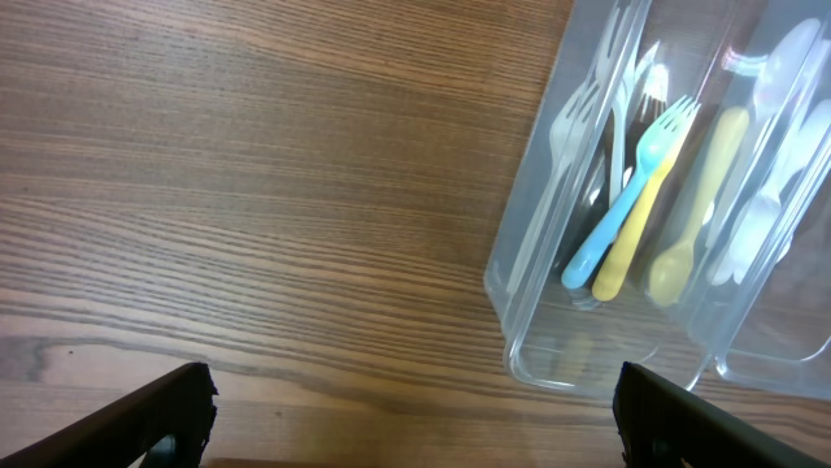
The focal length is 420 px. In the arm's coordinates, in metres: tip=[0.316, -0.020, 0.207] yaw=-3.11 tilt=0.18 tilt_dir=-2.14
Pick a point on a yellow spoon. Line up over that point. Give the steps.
Yellow spoon: pixel (670, 271)
Where the gripper would land: (384, 188)
Offset right in the picture ≈ 0.237 m
Offset up in the picture ≈ -0.073 m
Picture right, in the arm's axes = (cos(yaw), sin(yaw)) = (cos(-3.11), sin(-3.11)) = (-1.000, -0.032)
Picture up, in the arm's axes = (-sin(yaw), cos(yaw)) = (0.032, -1.000)
Move = offset right · picture right + offset up · picture up = 0.237 · (-1.000, -0.032) + (-0.073) · (0.032, -1.000) = (-0.239, 0.065) m
New position = tip + move = (0.316, -0.020) + (-0.239, 0.065) = (0.077, 0.045) m
Distance to move = √((-0.239)² + 0.065²) = 0.248 m
Lined up before the move (within 0.02 m)? 0.248 ≥ 0.02, so no
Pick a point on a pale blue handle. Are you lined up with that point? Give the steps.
Pale blue handle: pixel (584, 261)
Where the gripper would land: (384, 188)
Offset right in the picture ≈ 0.157 m
Offset up in the picture ≈ -0.060 m
Picture right, in the arm's axes = (cos(yaw), sin(yaw)) = (cos(-3.11), sin(-3.11)) = (-1.000, -0.032)
Picture up, in the arm's axes = (-sin(yaw), cos(yaw)) = (0.032, -1.000)
Move = offset right · picture right + offset up · picture up = 0.157 · (-1.000, -0.032) + (-0.060) · (0.032, -1.000) = (-0.159, 0.055) m
New position = tip + move = (0.316, -0.020) + (-0.159, 0.055) = (0.157, 0.035) m
Distance to move = √((-0.159)² + 0.055²) = 0.168 m
Lined up (within 0.02 m)? 0.168 ≥ 0.02, so no
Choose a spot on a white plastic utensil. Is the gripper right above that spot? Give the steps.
White plastic utensil: pixel (774, 79)
Where the gripper would land: (384, 188)
Offset right in the picture ≈ 0.287 m
Offset up in the picture ≈ 0.078 m
Picture right, in the arm's axes = (cos(yaw), sin(yaw)) = (cos(-3.11), sin(-3.11)) = (-1.000, -0.032)
Picture up, in the arm's axes = (-sin(yaw), cos(yaw)) = (0.032, -1.000)
Move = offset right · picture right + offset up · picture up = 0.287 · (-1.000, -0.032) + 0.078 · (0.032, -1.000) = (-0.285, -0.087) m
New position = tip + move = (0.316, -0.020) + (-0.285, -0.087) = (0.031, -0.107) m
Distance to move = √((-0.285)² + (-0.087)²) = 0.298 m
Lined up (within 0.02 m)? 0.298 ≥ 0.02, so no
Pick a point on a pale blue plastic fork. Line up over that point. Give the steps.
Pale blue plastic fork: pixel (665, 130)
Where the gripper would land: (384, 188)
Offset right in the picture ≈ 0.208 m
Offset up in the picture ≈ 0.041 m
Picture right, in the arm's axes = (cos(yaw), sin(yaw)) = (cos(-3.11), sin(-3.11)) = (-1.000, -0.032)
Picture up, in the arm's axes = (-sin(yaw), cos(yaw)) = (0.032, -1.000)
Move = offset right · picture right + offset up · picture up = 0.208 · (-1.000, -0.032) + 0.041 · (0.032, -1.000) = (-0.207, -0.048) m
New position = tip + move = (0.316, -0.020) + (-0.207, -0.048) = (0.109, -0.068) m
Distance to move = √((-0.207)² + (-0.048)²) = 0.212 m
Lined up before the move (within 0.02 m)? 0.212 ≥ 0.02, so no
